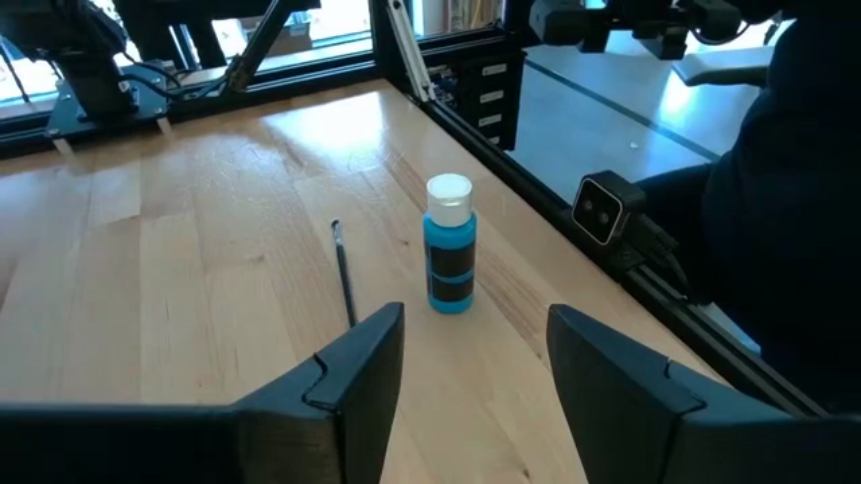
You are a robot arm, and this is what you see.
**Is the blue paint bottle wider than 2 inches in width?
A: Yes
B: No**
B: No

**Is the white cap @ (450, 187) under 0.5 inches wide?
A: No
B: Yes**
A: No

